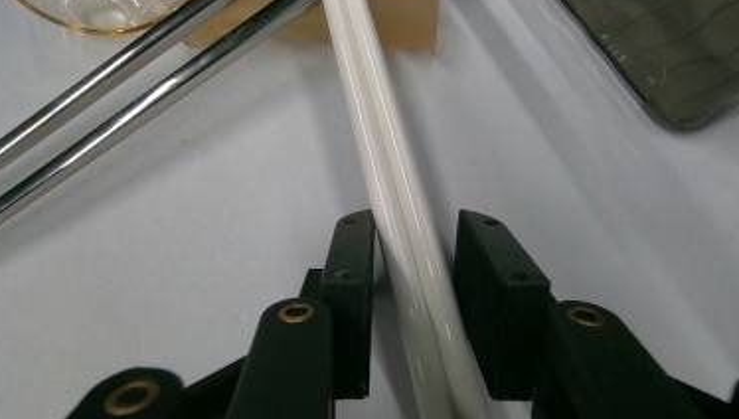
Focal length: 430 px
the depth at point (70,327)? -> 0.109 meters
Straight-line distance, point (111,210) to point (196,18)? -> 0.060 meters
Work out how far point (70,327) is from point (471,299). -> 0.101 meters
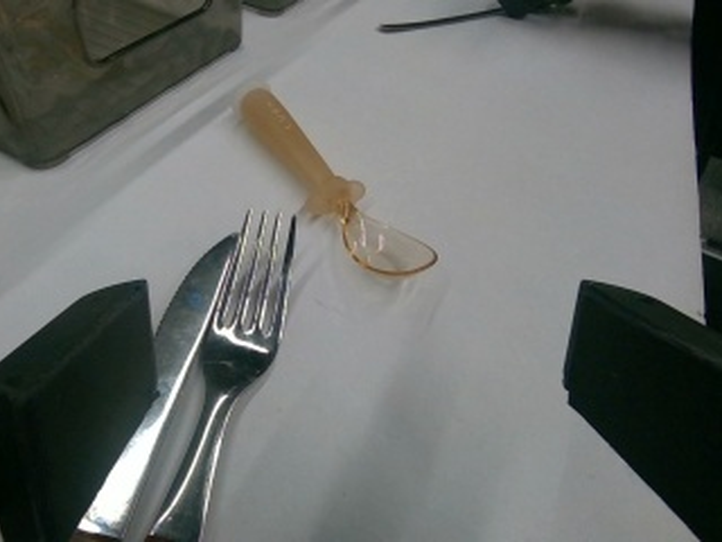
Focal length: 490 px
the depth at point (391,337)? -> 0.168 meters
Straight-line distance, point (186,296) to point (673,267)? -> 0.199 meters
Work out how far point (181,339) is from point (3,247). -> 0.077 meters
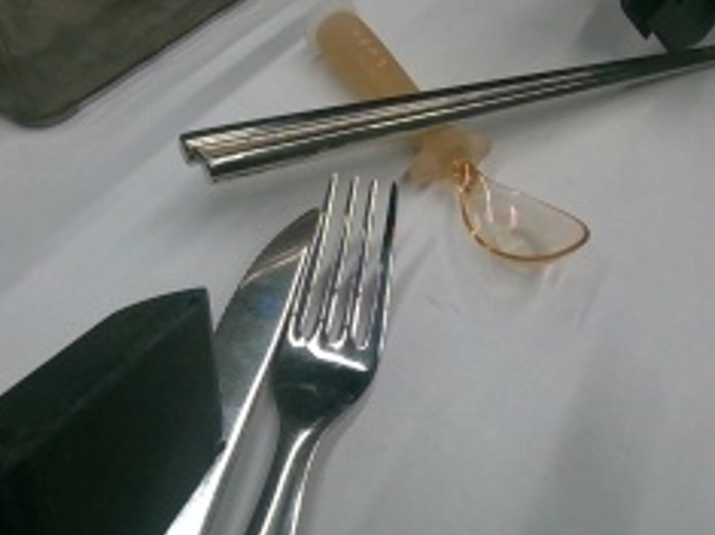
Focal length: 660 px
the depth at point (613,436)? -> 0.145 meters
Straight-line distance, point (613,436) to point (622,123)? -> 0.121 meters
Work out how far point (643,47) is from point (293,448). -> 0.210 meters
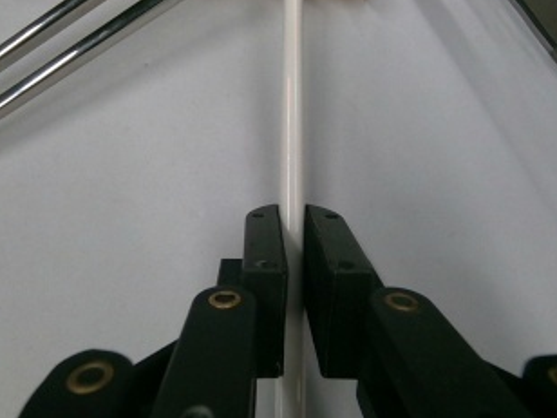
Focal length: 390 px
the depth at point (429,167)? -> 0.124 meters
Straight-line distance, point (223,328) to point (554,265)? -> 0.104 meters
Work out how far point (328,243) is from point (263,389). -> 0.036 meters
